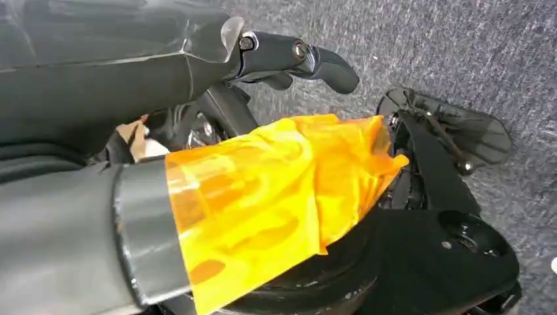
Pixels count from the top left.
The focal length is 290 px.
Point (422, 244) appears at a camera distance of 18.1cm.
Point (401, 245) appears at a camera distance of 17.6cm.
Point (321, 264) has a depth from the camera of 9.6cm.
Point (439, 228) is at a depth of 20.0cm.
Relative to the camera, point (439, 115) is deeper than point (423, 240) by 34.2cm.
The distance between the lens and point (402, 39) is 56.7cm.
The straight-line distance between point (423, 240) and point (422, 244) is 0.5cm.
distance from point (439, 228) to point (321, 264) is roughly 14.4cm
